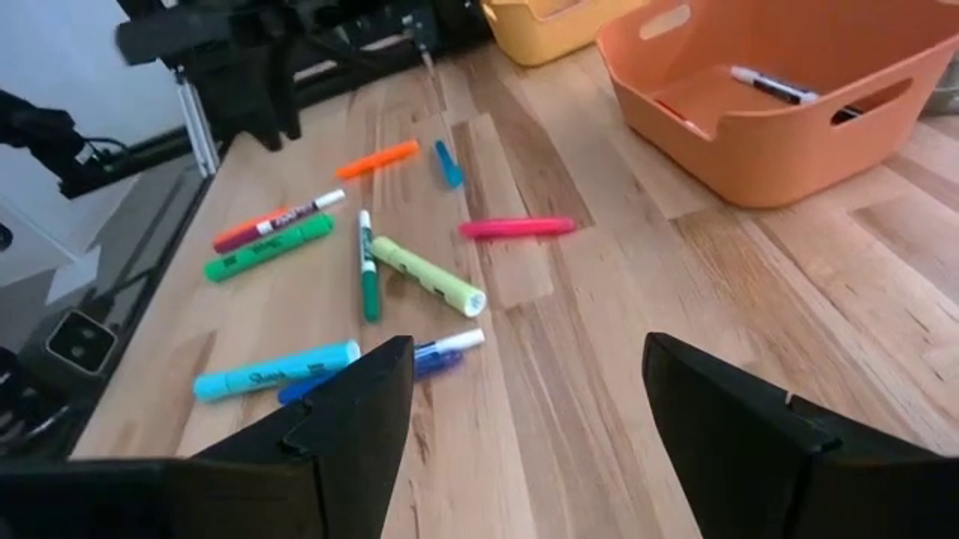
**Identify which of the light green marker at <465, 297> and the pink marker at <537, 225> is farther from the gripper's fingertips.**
pink marker

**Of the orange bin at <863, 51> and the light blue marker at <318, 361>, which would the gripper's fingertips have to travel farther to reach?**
orange bin

